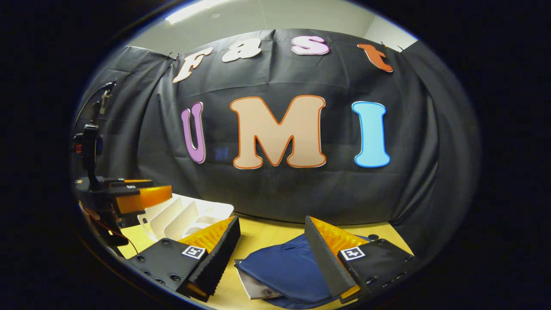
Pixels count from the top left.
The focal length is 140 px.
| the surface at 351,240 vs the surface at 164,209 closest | surface at 351,240 |
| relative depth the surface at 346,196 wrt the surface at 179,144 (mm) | -156 |
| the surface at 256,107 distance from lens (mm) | 462 |
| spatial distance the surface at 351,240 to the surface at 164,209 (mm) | 541 |
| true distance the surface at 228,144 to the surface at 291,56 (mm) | 496 |
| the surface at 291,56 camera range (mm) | 407 |
